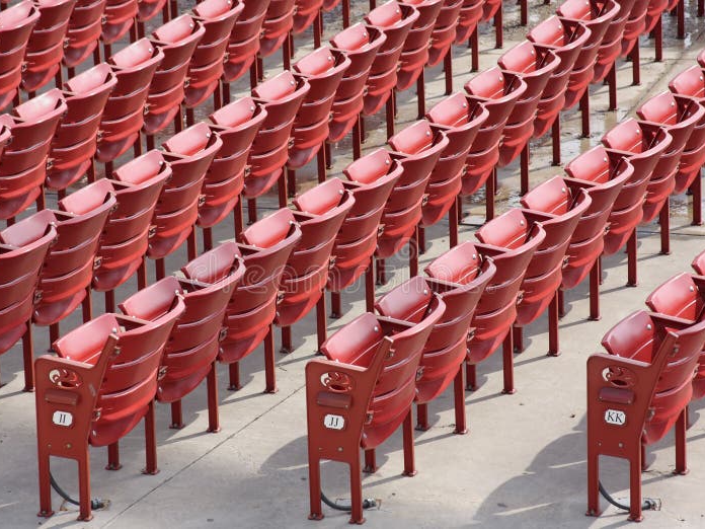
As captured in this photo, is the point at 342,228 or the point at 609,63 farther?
the point at 609,63

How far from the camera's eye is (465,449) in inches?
448

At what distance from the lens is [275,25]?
17.8 meters

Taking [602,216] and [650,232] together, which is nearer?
[602,216]

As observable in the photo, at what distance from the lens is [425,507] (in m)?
10.5

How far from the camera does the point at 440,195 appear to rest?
46.1ft

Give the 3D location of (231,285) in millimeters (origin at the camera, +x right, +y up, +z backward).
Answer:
(-425, -73, -11116)

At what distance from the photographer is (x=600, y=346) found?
13011 mm

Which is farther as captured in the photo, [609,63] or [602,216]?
[609,63]

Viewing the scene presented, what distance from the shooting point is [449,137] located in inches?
543

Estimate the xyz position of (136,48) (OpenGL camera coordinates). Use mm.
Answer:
(-1106, 1106, -16184)

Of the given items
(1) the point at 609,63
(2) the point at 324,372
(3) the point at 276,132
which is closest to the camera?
(2) the point at 324,372

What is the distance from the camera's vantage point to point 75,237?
12.1 m

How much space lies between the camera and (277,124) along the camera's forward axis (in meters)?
14.5

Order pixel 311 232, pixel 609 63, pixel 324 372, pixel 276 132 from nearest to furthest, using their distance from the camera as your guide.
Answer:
pixel 324 372 → pixel 311 232 → pixel 276 132 → pixel 609 63

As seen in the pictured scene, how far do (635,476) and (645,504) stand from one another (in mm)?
234

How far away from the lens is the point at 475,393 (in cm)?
1233

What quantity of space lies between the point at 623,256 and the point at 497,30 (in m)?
5.52

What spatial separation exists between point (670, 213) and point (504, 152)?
43.7 inches

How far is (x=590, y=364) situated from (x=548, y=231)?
184cm

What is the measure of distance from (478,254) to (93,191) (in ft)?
5.88

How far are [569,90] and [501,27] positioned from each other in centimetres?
368

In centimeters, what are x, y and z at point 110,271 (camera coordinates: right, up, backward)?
(-98, -3, -1283)
